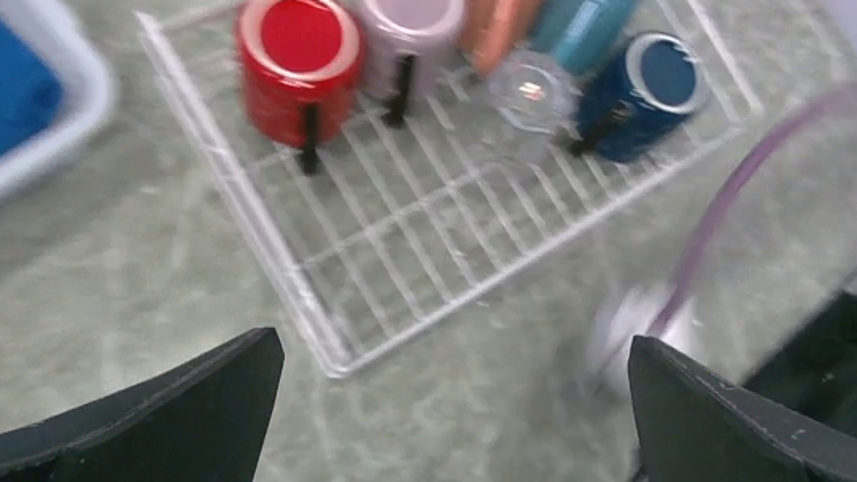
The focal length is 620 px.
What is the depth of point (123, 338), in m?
0.46
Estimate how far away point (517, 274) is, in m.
0.57
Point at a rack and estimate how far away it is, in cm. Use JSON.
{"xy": [411, 221], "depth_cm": 54.9}
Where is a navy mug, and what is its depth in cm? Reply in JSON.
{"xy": [647, 89], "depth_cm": 49.3}
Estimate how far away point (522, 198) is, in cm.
58.6
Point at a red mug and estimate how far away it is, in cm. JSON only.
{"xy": [301, 50], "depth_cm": 41.4}
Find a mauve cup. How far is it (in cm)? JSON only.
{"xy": [411, 2], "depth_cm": 44.7}
